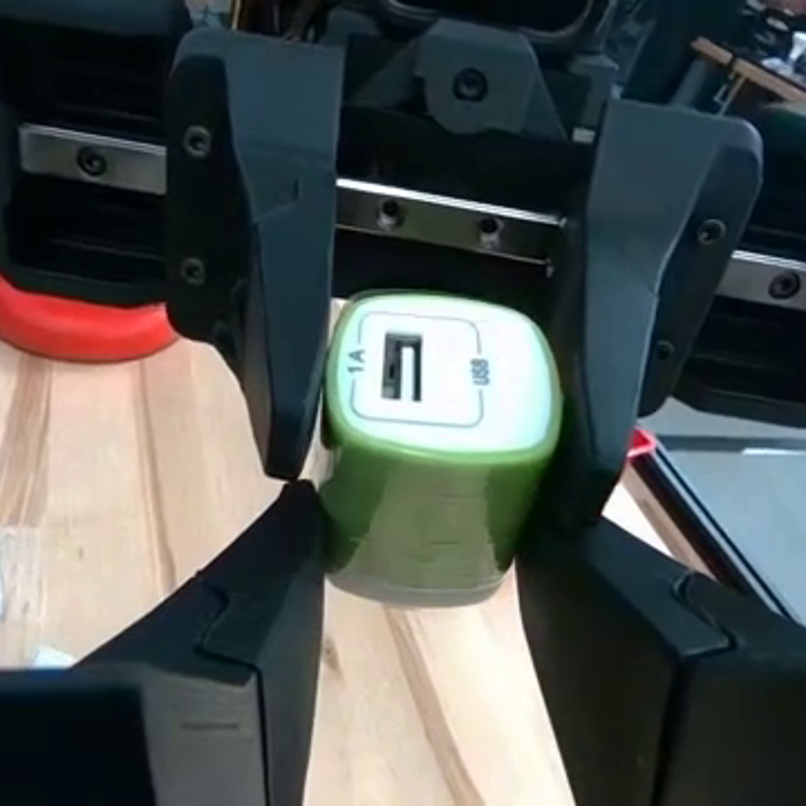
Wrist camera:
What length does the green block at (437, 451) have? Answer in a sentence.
The maximum extent of the green block at (437, 451) is roughly 4.2 cm.
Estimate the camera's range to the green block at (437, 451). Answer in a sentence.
As far as I can tell, the green block at (437, 451) is 8.2 cm from the camera.
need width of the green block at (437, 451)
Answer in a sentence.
To grasp the green block at (437, 451), the gripper must open about 2.6 cm.
